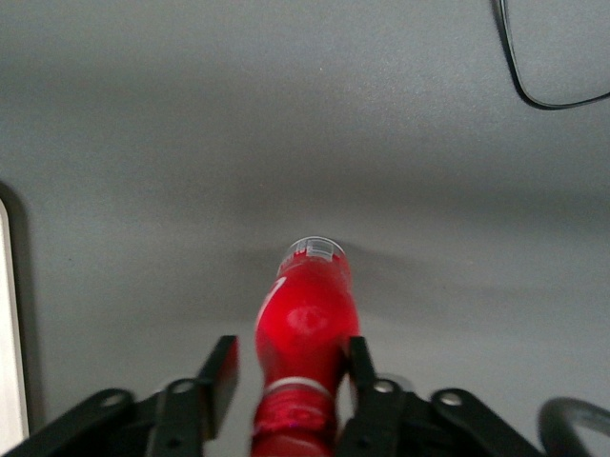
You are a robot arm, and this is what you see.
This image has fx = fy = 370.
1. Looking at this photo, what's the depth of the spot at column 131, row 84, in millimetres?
~264 mm
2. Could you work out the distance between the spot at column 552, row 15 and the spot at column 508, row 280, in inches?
~7.4 in
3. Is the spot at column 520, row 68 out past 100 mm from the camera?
yes
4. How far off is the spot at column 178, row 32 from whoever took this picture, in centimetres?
~25.6 cm
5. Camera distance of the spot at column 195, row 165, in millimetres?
~273 mm
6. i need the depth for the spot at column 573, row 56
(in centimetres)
~25.0 cm
